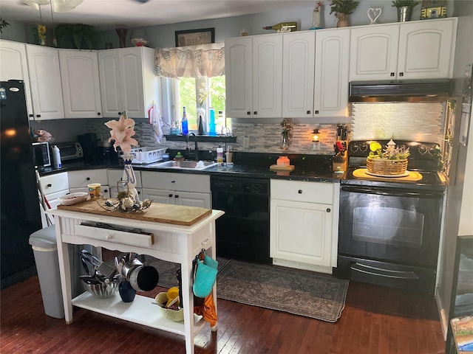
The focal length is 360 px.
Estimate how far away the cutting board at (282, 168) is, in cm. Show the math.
Edge pixels: (269, 167), (294, 168)
Real size ~ 25.1 cm
Size in the image = sqrt((294 - 269)**2 + (168 - 167)**2) = 25 px
Distance from the camera = focal length * real size / size in the image = 360 * 25.1 / 25 = 361.4 cm
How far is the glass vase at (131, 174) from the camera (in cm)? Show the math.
Edge pixels: (126, 153), (134, 200)
Real size ~ 30.9 cm
Size in the image = sqrt((134 - 126)**2 + (200 - 153)**2) = 48 px
Distance from the camera = focal length * real size / size in the image = 360 * 30.9 / 48 = 231.8 cm
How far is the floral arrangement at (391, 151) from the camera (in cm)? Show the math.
Edge pixels: (369, 148), (409, 151)
Real size ~ 35.9 cm
Size in the image = sqrt((409 - 369)**2 + (151 - 148)**2) = 40 px
Distance from the camera = focal length * real size / size in the image = 360 * 35.9 / 40 = 323.1 cm
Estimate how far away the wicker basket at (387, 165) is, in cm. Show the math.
Edge pixels: (366, 166), (407, 167)
Real size ~ 34.9 cm
Size in the image = sqrt((407 - 366)**2 + (167 - 166)**2) = 41 px
Distance from the camera = focal length * real size / size in the image = 360 * 34.9 / 41 = 306.4 cm
